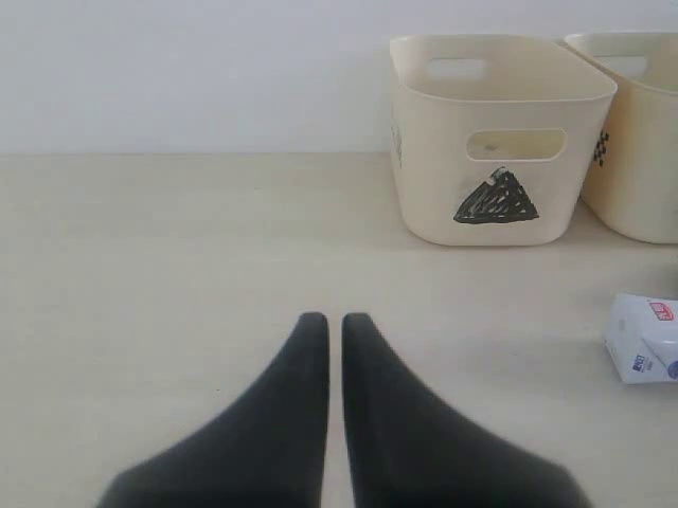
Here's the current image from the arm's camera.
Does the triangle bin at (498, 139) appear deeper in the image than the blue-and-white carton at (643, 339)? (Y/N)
Y
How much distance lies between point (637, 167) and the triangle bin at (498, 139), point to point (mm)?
Close to 112 millimetres.
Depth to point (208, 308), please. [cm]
About 39.6 centimetres from the camera.
